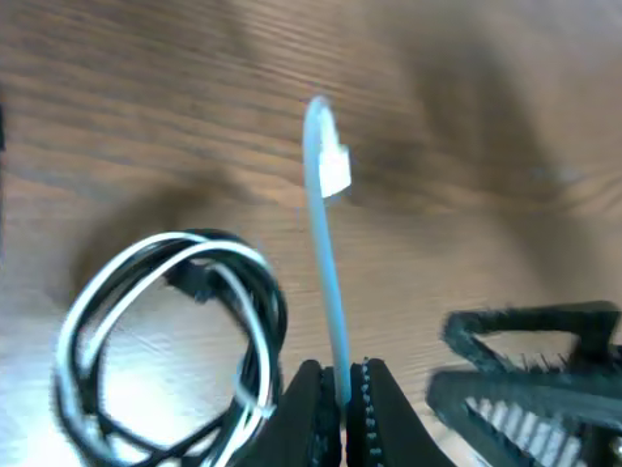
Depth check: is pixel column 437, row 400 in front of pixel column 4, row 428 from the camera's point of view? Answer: Yes.
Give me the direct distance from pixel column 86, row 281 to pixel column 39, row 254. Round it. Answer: Somewhere around 3 cm.
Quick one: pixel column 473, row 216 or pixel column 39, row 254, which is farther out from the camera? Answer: Pixel column 473, row 216 is more distant.
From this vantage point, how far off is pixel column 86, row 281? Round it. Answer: I'd say 24 cm.
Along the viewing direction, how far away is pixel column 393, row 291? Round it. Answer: Somewhere near 34 cm.
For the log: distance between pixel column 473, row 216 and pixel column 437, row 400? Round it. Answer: About 26 cm.
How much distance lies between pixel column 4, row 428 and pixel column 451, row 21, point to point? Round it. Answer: Straight line: 42 cm.
